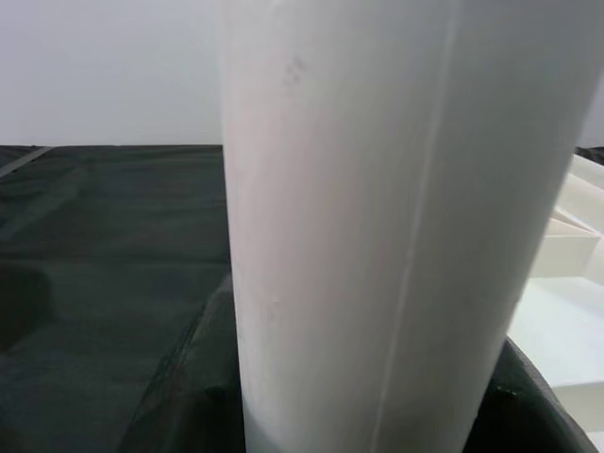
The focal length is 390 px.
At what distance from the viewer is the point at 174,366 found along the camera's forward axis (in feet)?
0.200

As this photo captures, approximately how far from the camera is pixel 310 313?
0.183 feet

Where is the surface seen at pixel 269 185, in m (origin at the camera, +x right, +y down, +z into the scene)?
(-0.005, -0.005, 0.053)

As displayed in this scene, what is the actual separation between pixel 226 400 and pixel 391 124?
0.151 ft

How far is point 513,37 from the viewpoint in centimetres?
4.0

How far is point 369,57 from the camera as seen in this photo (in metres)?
0.042

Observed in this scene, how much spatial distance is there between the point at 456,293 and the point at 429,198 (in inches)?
0.62

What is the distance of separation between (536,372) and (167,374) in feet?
0.201

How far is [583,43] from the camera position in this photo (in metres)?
0.042

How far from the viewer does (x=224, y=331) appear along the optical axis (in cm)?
6.5

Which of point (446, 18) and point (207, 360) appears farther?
point (207, 360)

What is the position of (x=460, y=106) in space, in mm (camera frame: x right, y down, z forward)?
(17, -13, 43)

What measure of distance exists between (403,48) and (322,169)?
16mm

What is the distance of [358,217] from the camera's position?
1.91 inches

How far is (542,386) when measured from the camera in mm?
63

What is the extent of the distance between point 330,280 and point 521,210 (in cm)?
2.7

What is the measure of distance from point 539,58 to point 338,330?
0.042 metres

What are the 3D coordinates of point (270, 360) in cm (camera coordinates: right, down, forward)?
(-0.5, 2.0, 5.8)

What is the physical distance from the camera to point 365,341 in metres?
0.056
